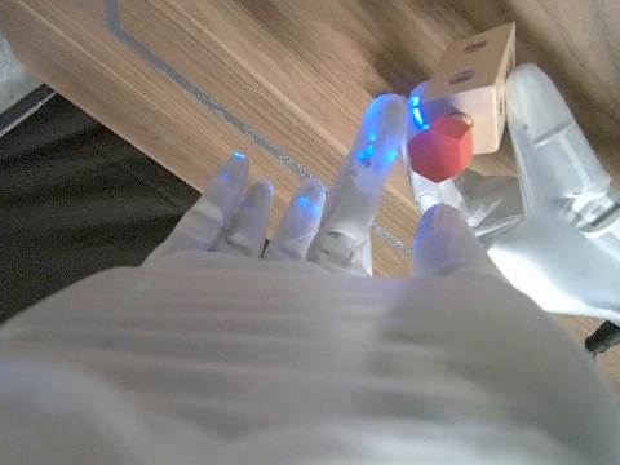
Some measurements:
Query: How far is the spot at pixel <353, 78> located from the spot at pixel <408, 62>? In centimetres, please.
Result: approx 5.2 centimeters
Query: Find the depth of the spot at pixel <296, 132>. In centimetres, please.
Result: Close to 37.1 centimeters.
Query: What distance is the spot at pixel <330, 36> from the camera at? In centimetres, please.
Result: Its depth is about 27.1 centimeters.
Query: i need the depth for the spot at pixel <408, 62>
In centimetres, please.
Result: About 26.5 centimeters.
